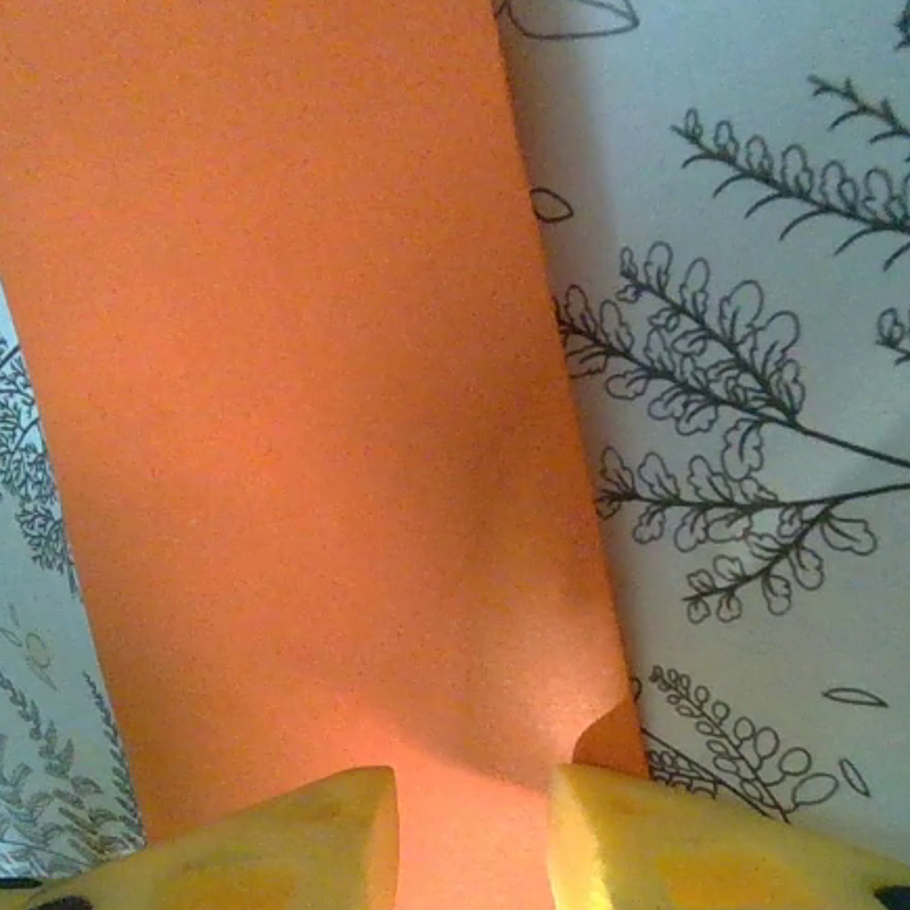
1. in gripper frame, up/down to the paper at (x=848, y=352)?
[a] up: 5 cm [b] down: 5 cm
a
2. If the gripper were to line up with the paper at (x=848, y=352), would it shift left or right?
[a] right [b] left
a
3. need to line up on the orange strip at (x=252, y=201), how much each way
[a] right: 3 cm, up: 6 cm [b] right: 3 cm, down: 6 cm [c] left: 3 cm, down: 6 cm [d] left: 3 cm, up: 6 cm
d
